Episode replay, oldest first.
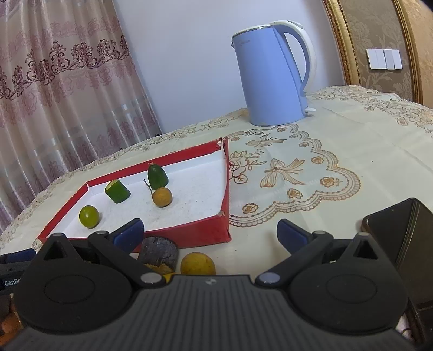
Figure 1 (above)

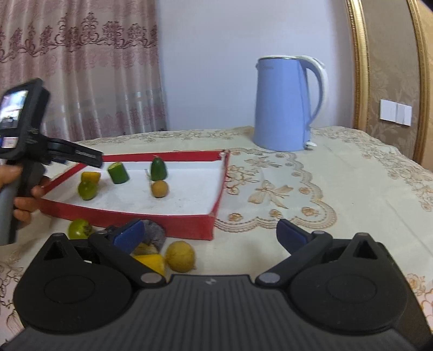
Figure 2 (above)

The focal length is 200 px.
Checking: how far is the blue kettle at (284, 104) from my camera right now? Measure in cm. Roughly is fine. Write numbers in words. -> forty-two centimetres
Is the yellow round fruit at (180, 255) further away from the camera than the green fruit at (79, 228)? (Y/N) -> N
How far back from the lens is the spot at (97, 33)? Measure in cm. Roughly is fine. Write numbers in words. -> eighty-four centimetres
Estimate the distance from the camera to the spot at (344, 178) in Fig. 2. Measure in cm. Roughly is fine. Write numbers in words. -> thirty-one centimetres
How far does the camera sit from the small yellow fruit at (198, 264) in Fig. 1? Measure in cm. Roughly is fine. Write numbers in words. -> fourteen centimetres
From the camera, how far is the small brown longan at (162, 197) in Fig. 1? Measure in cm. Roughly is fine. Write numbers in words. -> twenty-six centimetres
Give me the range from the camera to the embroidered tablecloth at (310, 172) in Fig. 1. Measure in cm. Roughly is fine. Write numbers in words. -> twenty-three centimetres
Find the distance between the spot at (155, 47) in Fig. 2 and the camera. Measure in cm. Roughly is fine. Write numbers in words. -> one hundred twenty-four centimetres
